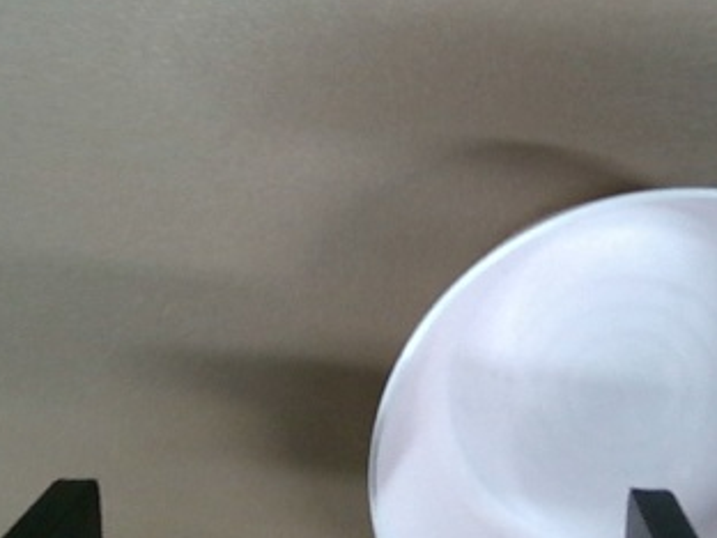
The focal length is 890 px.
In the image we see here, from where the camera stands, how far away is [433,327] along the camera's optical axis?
0.200m

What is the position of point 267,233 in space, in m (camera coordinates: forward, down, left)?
(0.208, -0.008, 0.021)

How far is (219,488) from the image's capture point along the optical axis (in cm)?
22.7

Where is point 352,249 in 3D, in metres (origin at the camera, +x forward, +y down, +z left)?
(0.208, -0.005, 0.001)

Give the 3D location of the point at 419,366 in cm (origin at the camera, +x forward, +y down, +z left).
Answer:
(20.1, 2.2, -1.4)

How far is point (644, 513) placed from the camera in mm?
140

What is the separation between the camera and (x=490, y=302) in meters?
0.203

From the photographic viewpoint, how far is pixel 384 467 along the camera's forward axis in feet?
0.644

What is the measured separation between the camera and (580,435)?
0.697 feet

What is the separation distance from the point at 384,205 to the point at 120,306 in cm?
6.7

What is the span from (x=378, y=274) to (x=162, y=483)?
0.250ft

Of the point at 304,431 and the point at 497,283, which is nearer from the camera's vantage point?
the point at 497,283

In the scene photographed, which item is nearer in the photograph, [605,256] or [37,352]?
[605,256]

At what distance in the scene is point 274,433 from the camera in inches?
8.75

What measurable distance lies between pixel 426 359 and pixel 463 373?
1.1 centimetres

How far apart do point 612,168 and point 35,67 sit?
132 millimetres

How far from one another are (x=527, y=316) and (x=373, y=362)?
0.127ft

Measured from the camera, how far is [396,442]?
0.200 meters

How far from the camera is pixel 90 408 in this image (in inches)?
8.80

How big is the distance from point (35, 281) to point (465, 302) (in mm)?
101

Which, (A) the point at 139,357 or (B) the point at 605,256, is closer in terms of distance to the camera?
(B) the point at 605,256
